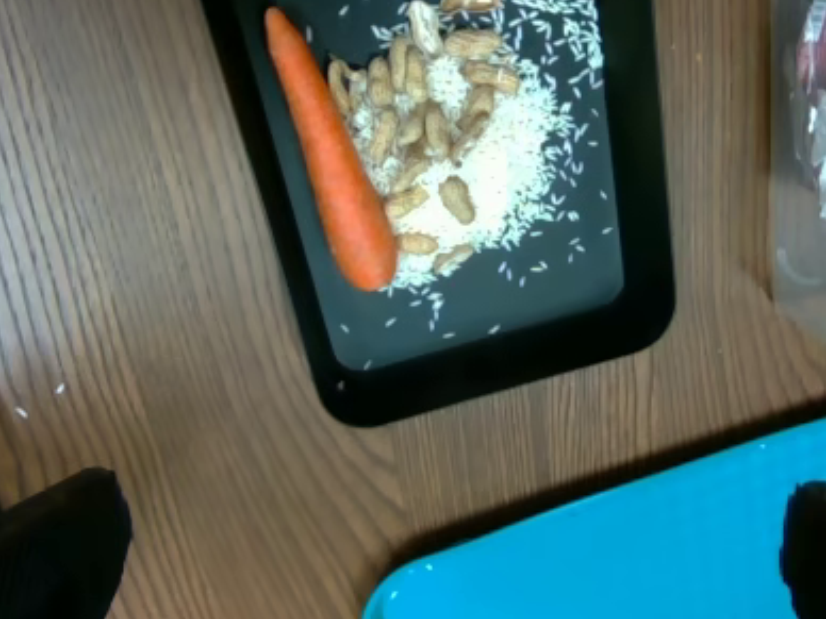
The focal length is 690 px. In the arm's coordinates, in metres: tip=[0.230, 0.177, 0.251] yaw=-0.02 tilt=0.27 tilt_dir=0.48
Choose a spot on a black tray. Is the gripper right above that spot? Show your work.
Black tray: pixel (401, 364)
Where the gripper would land: (331, 174)
Gap right in the image ≈ 0.033 m
Gap up in the image ≈ -0.112 m
Image right, in the arm's axes = (cos(yaw), sin(yaw)) = (cos(-0.02), sin(-0.02)) = (1.000, -0.020)
Image up, in the arm's axes = (-sin(yaw), cos(yaw)) = (0.020, 1.000)
Move = gap right × image right + gap up × image up = 0.033 × (1.000, -0.020) + (-0.112) × (0.020, 1.000) = (0.031, -0.113) m
Goal = tip + move = (0.230, 0.177) + (0.031, -0.113) = (0.261, 0.064) m
Distance to move = √(0.031² + (-0.113)²) = 0.117 m
Lined up (within 0.02 m)? 0.117 ≥ 0.02, so no
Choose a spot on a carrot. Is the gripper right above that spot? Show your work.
Carrot: pixel (358, 230)
Where the gripper would land: (331, 174)
Gap right in the image ≈ 0.011 m
Gap up in the image ≈ -0.028 m
Image right, in the arm's axes = (cos(yaw), sin(yaw)) = (cos(-0.02), sin(-0.02)) = (1.000, -0.020)
Image up, in the arm's axes = (-sin(yaw), cos(yaw)) = (0.020, 1.000)
Move = gap right × image right + gap up × image up = 0.011 × (1.000, -0.020) + (-0.028) × (0.020, 1.000) = (0.010, -0.028) m
Goal = tip + move = (0.230, 0.177) + (0.010, -0.028) = (0.240, 0.149) m
Distance to move = √(0.010² + (-0.028)²) = 0.030 m
Lined up (within 0.02 m)? 0.030 ≥ 0.02, so no
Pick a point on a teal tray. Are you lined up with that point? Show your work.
Teal tray: pixel (641, 566)
Where the gripper would land: (331, 174)
Gap right in the image ≈ 0.194 m
Gap up in the image ≈ -0.280 m
Image right, in the arm's axes = (cos(yaw), sin(yaw)) = (cos(-0.02), sin(-0.02)) = (1.000, -0.020)
Image up, in the arm's axes = (-sin(yaw), cos(yaw)) = (0.020, 1.000)
Move = gap right × image right + gap up × image up = 0.194 × (1.000, -0.020) + (-0.280) × (0.020, 1.000) = (0.188, -0.284) m
Goal = tip + move = (0.230, 0.177) + (0.188, -0.284) = (0.418, -0.107) m
Distance to move = √(0.188² + (-0.284)²) = 0.341 m
Lined up (within 0.02 m)? 0.341 ≥ 0.02, so no
